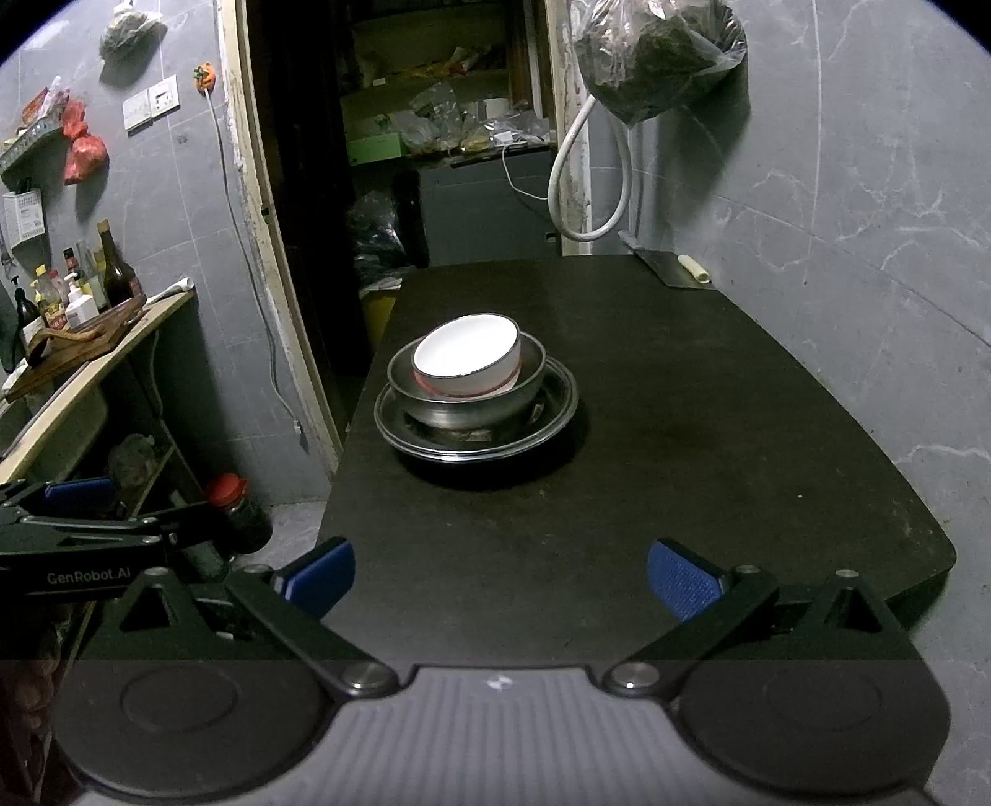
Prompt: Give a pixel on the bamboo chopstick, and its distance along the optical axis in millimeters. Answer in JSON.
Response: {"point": null, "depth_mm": null}

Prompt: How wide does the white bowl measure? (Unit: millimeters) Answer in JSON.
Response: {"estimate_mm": 85}

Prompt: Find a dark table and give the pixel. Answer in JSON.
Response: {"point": [713, 434]}

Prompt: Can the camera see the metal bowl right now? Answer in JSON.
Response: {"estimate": true}

